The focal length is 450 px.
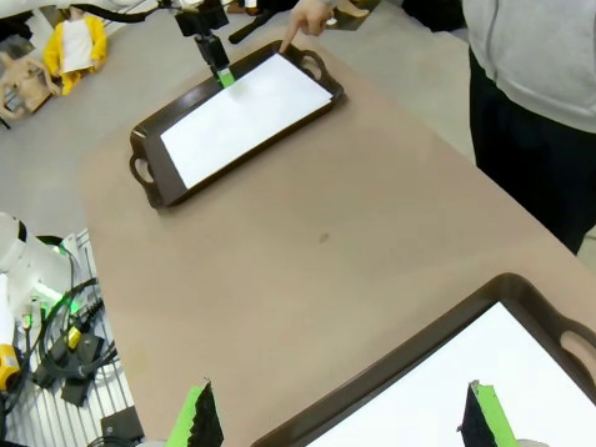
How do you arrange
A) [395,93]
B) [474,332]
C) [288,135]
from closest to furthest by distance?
[474,332] < [288,135] < [395,93]

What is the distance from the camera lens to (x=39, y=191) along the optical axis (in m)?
2.734

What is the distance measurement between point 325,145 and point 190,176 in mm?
247

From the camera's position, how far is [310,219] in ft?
2.162

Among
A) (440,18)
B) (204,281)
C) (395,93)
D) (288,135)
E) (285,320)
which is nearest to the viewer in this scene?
(285,320)

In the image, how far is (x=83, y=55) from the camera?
341.3 cm

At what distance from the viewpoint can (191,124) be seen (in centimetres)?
88.6

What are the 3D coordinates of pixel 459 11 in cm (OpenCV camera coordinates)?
(86.7, -120.4, 222.8)

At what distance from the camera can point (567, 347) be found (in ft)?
1.405

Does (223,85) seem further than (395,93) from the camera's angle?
No

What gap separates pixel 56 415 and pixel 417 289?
2.488 ft

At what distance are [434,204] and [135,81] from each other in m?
3.005

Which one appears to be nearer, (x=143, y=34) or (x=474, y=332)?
(x=474, y=332)

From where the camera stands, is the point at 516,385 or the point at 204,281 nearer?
the point at 516,385

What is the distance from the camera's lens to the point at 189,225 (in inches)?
28.97

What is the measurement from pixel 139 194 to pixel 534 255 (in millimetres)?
684

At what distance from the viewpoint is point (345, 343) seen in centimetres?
53.5

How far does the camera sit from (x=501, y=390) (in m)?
0.435

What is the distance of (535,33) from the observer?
1.652 feet

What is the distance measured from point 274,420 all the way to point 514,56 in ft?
1.924

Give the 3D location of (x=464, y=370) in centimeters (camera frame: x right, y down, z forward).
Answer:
(18.4, 16.3, 46.2)

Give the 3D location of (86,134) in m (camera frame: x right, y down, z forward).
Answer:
(-1.485, -0.642, 2.905)

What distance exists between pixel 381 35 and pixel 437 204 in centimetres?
210.2
